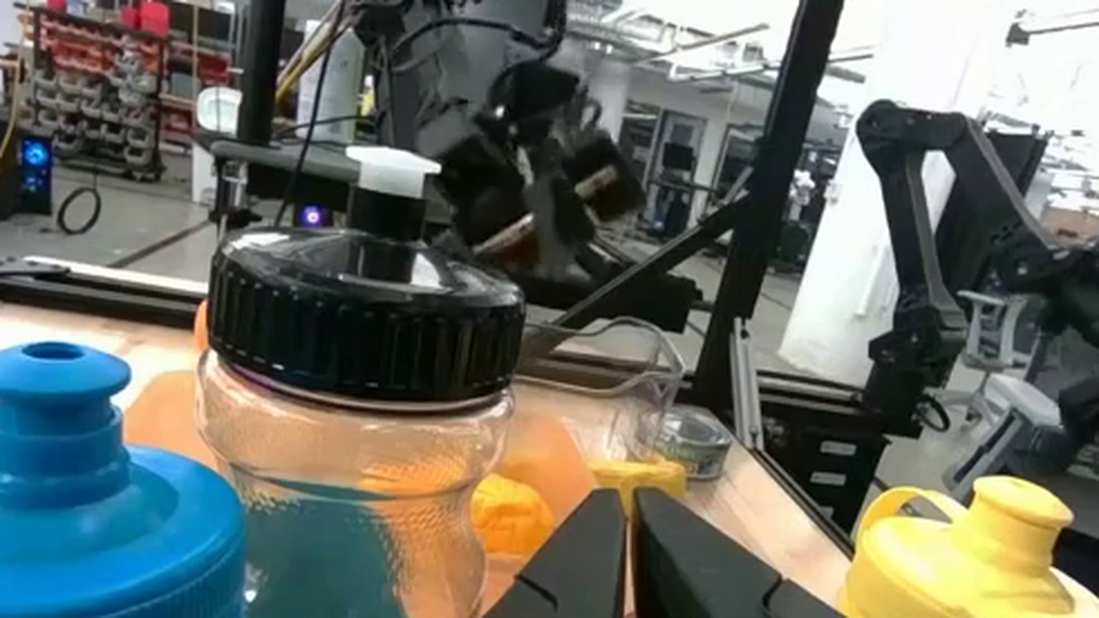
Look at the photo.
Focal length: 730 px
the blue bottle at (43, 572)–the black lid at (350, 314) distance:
6.3 centimeters
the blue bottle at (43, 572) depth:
8.7 centimeters
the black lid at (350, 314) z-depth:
13.3 centimeters
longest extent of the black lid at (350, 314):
6.1 centimeters
